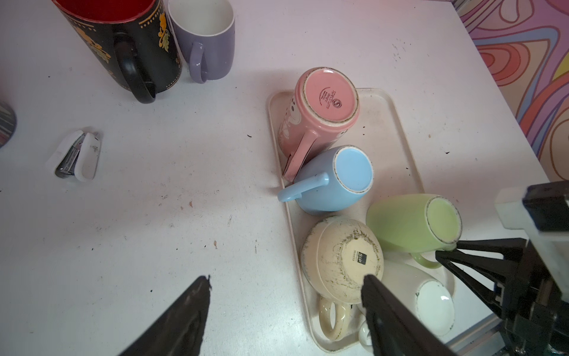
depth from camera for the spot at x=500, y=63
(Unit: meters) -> 0.577 m
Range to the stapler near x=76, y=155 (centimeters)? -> 24.6 cm
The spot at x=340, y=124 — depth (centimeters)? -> 23.5 cm
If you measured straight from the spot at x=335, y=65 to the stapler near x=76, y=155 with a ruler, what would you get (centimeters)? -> 44.8 cm
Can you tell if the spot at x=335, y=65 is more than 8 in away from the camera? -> yes
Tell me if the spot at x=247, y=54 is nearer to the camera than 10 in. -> no
